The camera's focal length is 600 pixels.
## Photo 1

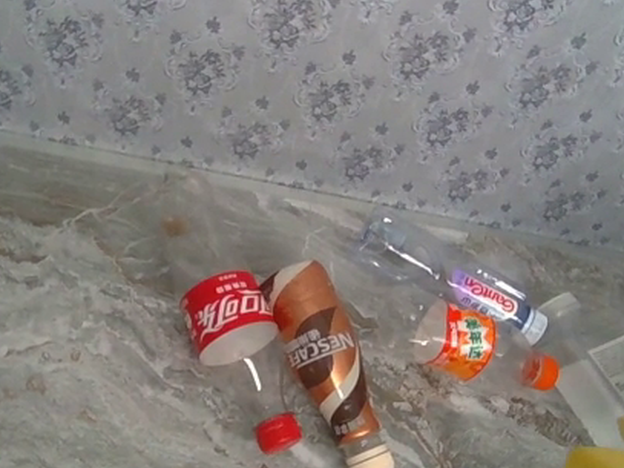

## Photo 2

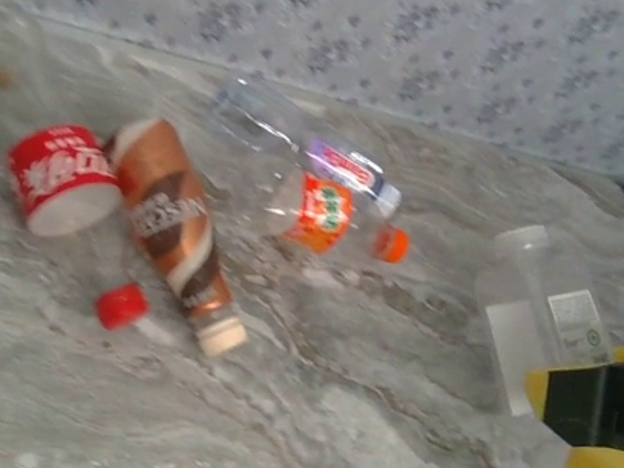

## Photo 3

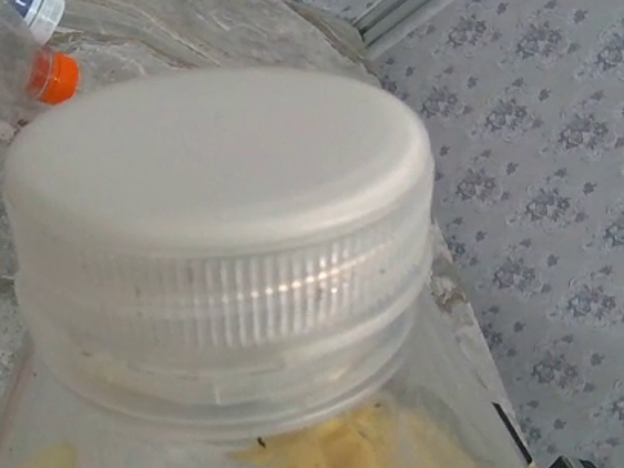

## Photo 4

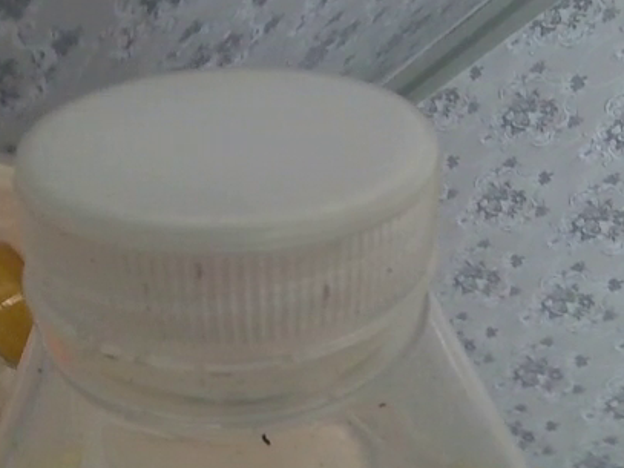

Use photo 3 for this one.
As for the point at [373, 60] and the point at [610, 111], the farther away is the point at [373, 60].
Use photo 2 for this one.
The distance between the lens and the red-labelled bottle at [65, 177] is thirty-five centimetres.
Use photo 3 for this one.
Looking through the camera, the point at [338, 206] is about seven centimetres away.
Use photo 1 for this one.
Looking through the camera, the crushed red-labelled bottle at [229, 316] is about forty-two centimetres away.
